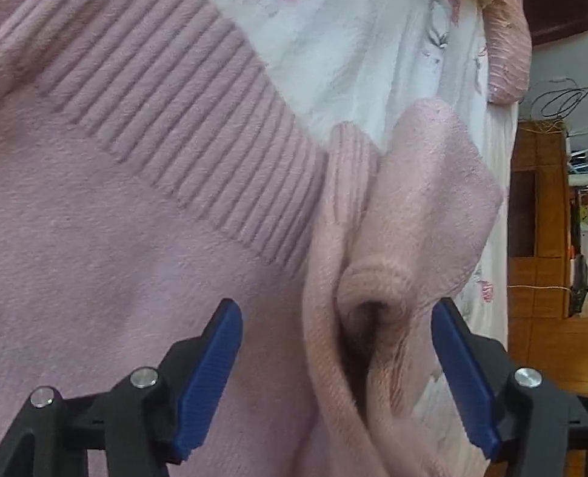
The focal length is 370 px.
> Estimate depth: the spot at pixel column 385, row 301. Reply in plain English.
Roughly 13.5 centimetres from the viewpoint.
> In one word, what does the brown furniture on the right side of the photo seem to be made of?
Wood
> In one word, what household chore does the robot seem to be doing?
Folding
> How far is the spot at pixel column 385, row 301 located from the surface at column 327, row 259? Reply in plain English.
I get 3.0 centimetres.
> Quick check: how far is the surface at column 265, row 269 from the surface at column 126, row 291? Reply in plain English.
Straight line: 6.7 centimetres.
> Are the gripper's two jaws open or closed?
Open
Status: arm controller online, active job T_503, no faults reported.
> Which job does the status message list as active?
The active job is T_503.
